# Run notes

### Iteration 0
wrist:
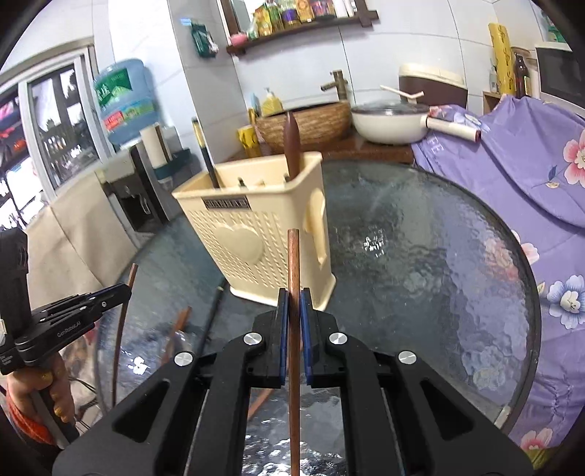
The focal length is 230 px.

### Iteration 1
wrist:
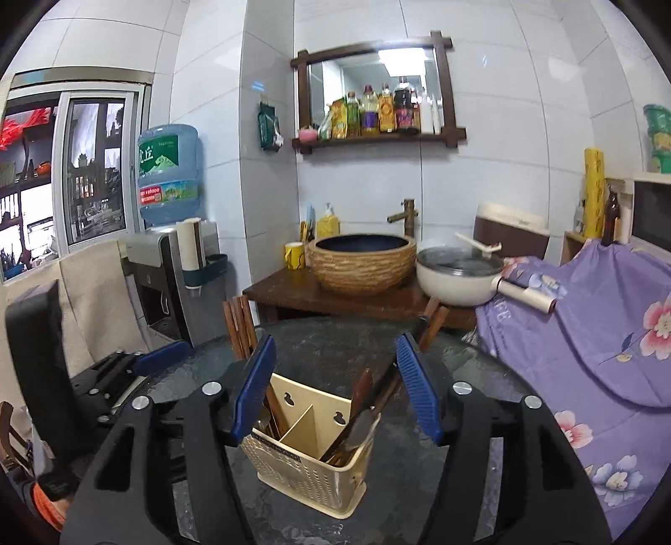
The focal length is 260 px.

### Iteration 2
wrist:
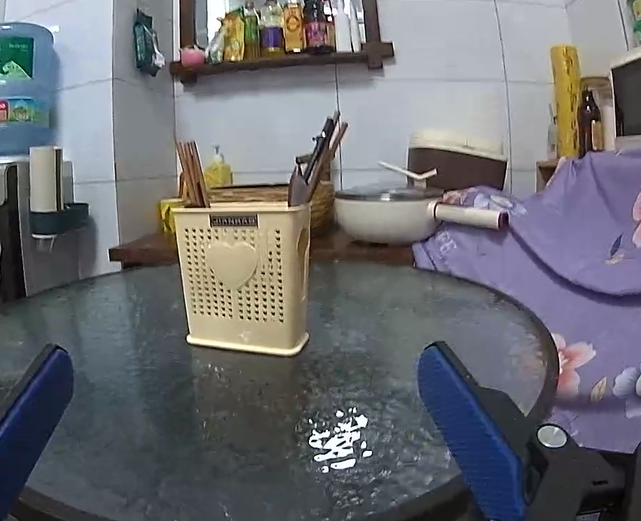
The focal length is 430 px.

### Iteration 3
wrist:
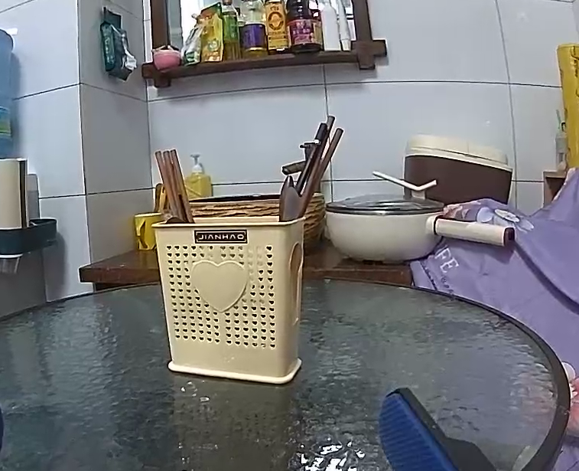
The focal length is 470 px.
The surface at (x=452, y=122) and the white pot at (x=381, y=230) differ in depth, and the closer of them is the white pot at (x=381, y=230).
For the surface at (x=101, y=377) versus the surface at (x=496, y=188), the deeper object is the surface at (x=496, y=188).
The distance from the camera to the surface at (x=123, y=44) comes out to 48.1 in.
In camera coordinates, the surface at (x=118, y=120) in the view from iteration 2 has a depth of 42.6 in.
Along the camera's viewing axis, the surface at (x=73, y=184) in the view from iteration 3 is 44.7 in out.
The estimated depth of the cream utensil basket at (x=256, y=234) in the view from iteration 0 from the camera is 7.4 in.
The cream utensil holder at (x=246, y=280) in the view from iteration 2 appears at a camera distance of 17.3 in.
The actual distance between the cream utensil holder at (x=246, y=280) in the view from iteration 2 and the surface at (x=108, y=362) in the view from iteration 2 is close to 6.9 in.
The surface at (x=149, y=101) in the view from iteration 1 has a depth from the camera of 30.7 in.
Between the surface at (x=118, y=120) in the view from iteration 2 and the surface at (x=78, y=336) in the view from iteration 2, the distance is 32.8 in.
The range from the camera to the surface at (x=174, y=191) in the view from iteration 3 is 19.9 in.
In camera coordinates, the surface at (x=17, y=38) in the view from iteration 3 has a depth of 43.5 in.
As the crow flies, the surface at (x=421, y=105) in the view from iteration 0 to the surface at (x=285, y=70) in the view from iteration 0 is 27.8 in.
